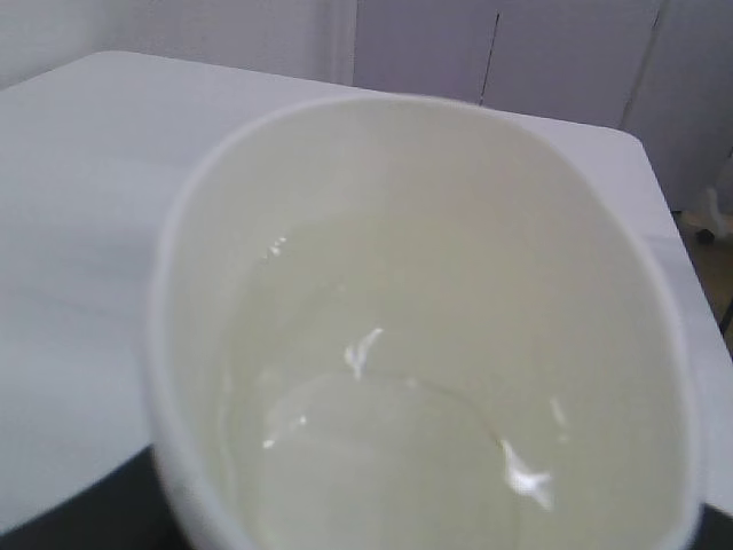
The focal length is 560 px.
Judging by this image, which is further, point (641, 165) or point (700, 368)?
point (641, 165)

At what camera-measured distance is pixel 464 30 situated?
5.038 feet

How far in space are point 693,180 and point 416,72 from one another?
0.928 metres

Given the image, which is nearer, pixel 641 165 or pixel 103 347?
pixel 103 347

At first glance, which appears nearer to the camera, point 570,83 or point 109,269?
point 109,269

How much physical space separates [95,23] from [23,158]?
301 millimetres

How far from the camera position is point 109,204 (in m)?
0.391

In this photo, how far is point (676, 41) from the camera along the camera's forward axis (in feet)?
4.963

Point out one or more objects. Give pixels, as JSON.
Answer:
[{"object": "water", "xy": [389, 460]}]

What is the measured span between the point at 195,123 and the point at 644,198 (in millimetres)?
394

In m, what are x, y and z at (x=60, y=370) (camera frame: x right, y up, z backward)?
(-0.143, -0.053, -0.266)

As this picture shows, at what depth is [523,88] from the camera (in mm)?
1613

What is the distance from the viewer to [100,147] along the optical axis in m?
0.463

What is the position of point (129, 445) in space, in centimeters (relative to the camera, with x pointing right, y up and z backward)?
(-9.8, -7.8, -23.5)

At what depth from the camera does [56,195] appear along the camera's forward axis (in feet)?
1.295

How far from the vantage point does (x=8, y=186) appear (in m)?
0.399

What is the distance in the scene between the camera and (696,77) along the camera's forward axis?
1.564 m

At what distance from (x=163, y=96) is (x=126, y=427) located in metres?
0.414
